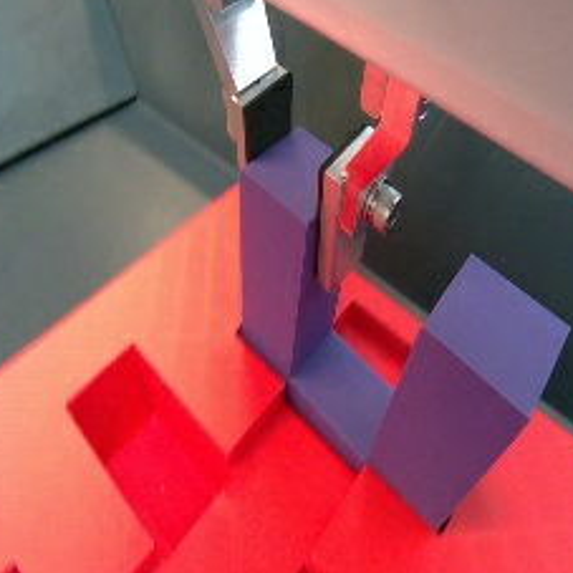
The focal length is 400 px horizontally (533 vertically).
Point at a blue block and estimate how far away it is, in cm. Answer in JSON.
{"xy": [336, 389], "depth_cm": 16.7}
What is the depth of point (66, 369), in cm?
16.9
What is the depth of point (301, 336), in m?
0.158
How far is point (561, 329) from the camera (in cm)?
10.8
